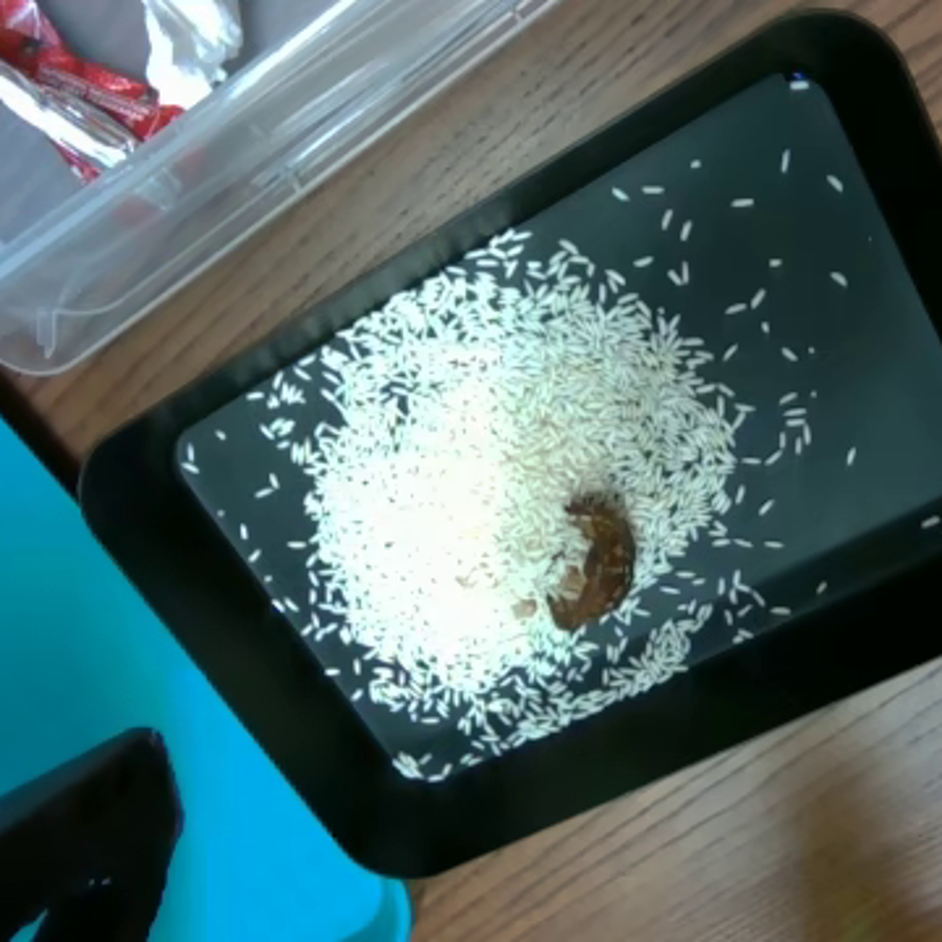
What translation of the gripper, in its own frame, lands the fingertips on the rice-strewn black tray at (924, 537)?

right by 4.7 inches; down by 2.9 inches; forward by 7.3 inches

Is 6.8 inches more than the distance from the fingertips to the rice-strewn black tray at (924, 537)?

no

